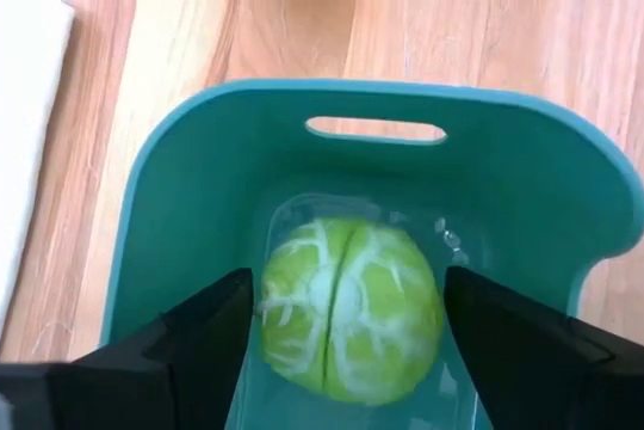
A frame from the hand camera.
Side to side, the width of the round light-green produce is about 46 mm.
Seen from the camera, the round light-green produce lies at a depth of 89 mm.
